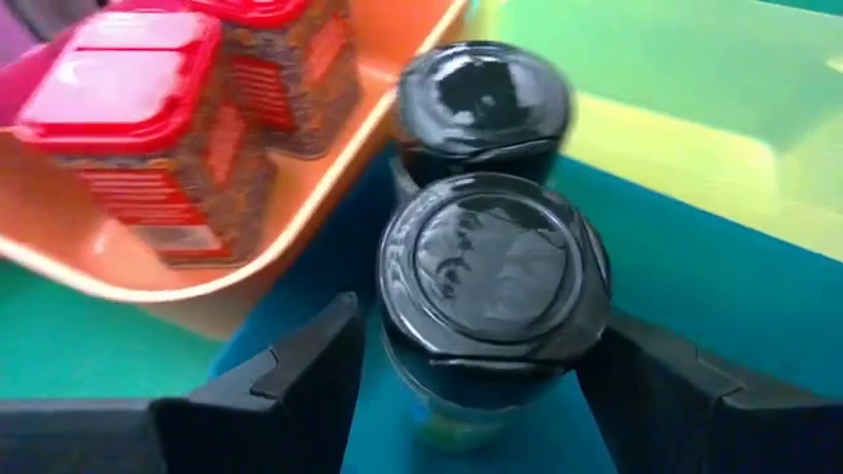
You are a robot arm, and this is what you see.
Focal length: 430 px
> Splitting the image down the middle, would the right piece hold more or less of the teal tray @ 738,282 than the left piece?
more
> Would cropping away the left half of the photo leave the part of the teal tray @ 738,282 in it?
yes
